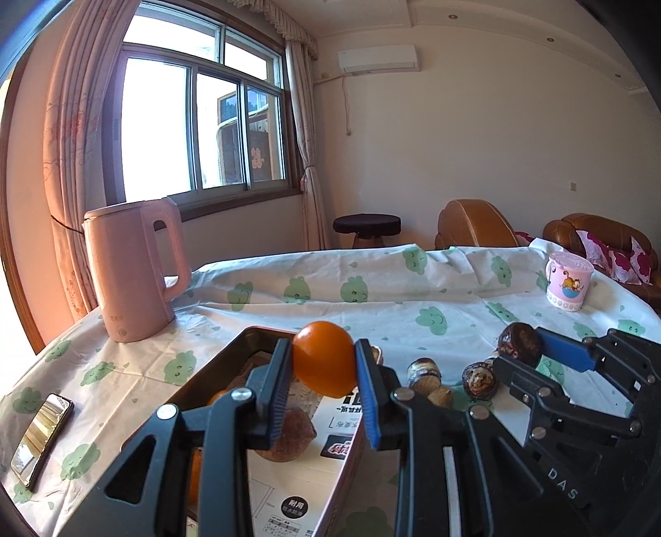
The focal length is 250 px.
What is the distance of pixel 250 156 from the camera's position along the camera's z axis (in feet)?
5.49

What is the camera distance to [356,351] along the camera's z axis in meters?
0.11

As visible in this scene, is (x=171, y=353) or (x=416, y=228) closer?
(x=171, y=353)

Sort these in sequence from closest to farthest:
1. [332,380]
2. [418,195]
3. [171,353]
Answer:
[332,380] → [171,353] → [418,195]

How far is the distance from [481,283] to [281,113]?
7.505 ft

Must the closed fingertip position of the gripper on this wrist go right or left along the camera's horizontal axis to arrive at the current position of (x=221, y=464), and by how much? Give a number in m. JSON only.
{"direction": "left", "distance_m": 0.025}

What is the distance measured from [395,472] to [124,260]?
0.42 meters

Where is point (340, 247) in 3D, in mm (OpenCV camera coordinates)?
(167, -348, 2500)

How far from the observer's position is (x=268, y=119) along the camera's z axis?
1.92 metres

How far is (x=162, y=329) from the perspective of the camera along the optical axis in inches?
13.97

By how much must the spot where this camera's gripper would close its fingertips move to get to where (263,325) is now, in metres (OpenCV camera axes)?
(-0.084, 0.026, 0.217)

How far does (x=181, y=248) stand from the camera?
34.9cm

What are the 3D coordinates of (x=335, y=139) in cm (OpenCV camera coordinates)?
(12.5, -146.9, 228.6)

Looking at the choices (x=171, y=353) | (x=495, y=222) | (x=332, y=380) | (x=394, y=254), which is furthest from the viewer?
(x=495, y=222)

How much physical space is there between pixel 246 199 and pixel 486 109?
7.770ft

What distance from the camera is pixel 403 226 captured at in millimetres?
2393

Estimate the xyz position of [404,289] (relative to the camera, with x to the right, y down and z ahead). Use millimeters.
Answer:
(130, 11, 391)

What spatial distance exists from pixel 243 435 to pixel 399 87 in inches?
108.65

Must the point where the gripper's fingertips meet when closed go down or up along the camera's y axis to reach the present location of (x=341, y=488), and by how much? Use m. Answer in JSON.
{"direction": "down", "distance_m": 0.084}

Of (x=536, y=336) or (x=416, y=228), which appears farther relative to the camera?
(x=416, y=228)

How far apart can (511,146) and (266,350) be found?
2732mm

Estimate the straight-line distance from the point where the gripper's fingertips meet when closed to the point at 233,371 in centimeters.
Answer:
16.3

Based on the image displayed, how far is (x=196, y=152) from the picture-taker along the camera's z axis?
3.938 ft

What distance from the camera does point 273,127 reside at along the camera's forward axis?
197.5 centimetres

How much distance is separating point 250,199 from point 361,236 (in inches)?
38.02

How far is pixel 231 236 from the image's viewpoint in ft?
4.97

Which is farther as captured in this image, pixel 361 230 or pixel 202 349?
pixel 361 230
